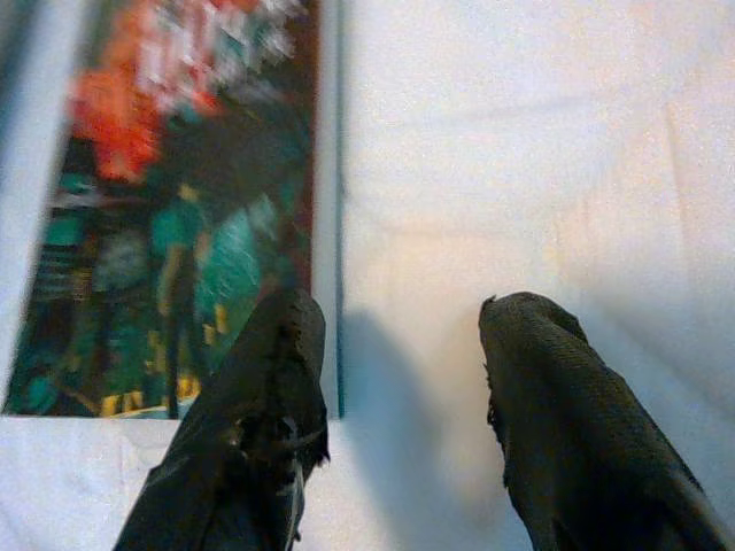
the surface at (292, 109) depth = 5.6 in
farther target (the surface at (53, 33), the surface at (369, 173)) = the surface at (53, 33)
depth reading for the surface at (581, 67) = 4.5 in
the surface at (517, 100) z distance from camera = 4.8 in
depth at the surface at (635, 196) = 4.0 in
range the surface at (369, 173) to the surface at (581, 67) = 2.4 in
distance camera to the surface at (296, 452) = 2.6 in
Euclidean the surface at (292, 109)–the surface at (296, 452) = 4.3 in
